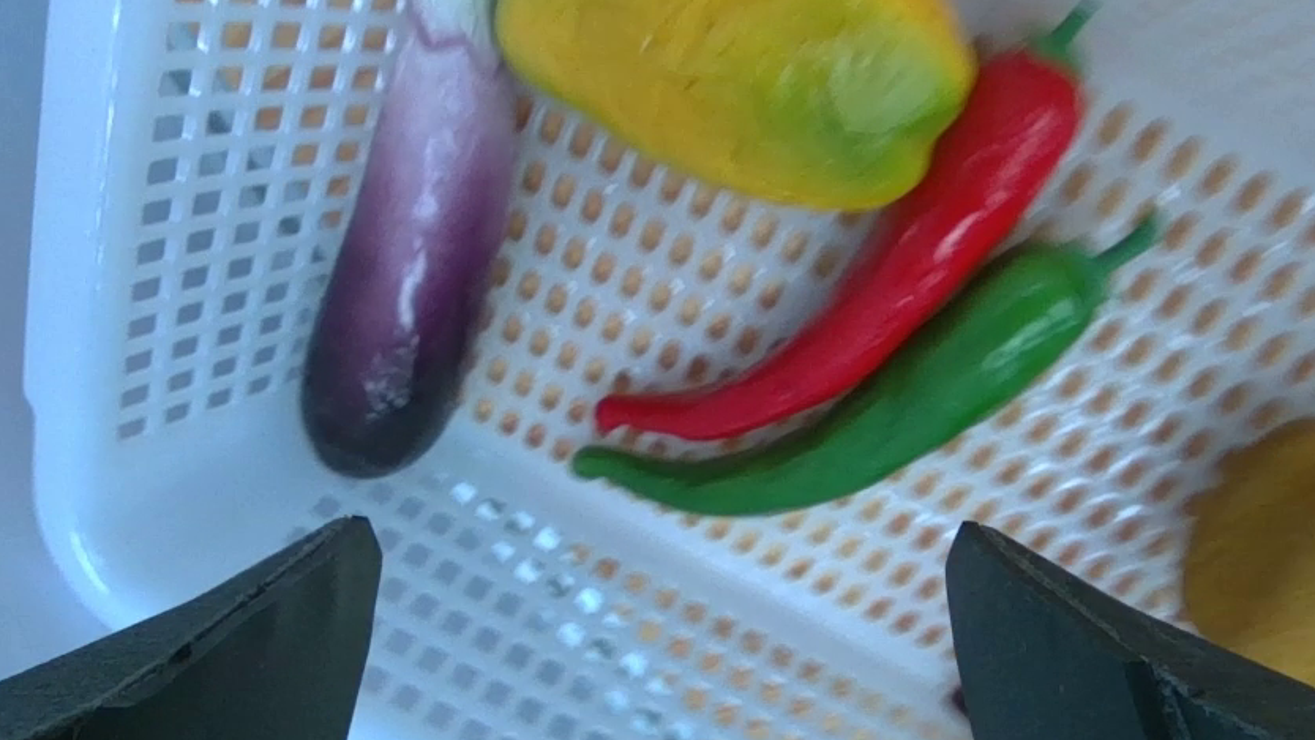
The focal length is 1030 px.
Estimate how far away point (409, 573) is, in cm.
30.8
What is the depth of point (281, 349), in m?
0.30
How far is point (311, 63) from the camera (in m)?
0.25
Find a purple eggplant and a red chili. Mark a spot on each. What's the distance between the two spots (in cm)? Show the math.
Purple eggplant: at (415, 237), depth ≈ 26.9 cm
Red chili: at (878, 295), depth ≈ 25.6 cm
Offset in the image plane ≈ 12.0 cm
Depth offset = 26.9 - 25.6 = 1.3 cm
Total distance = √(offset in the image plane² + depth offset²) = √(12.0² + 1.3²) = 12.1 cm
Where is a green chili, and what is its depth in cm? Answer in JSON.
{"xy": [902, 403], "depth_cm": 26.8}
